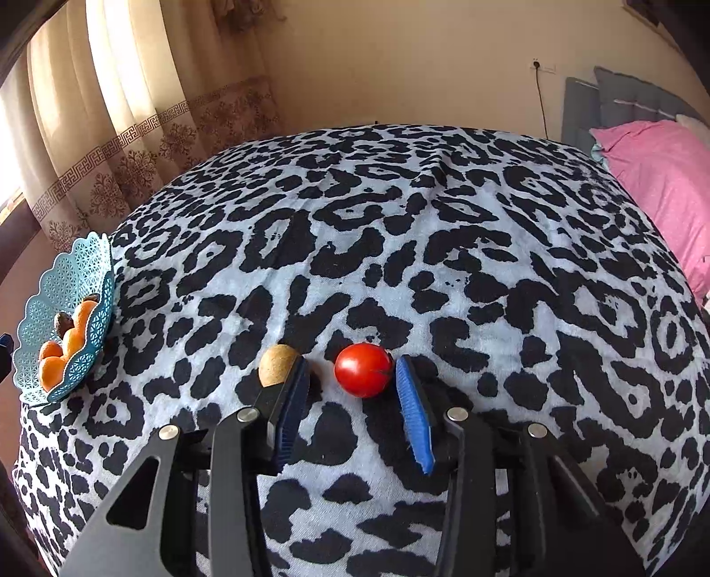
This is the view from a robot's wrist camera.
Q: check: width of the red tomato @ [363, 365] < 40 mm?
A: yes
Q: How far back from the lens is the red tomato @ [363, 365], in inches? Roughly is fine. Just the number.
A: 5
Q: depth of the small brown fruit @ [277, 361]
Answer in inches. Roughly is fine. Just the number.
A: 5
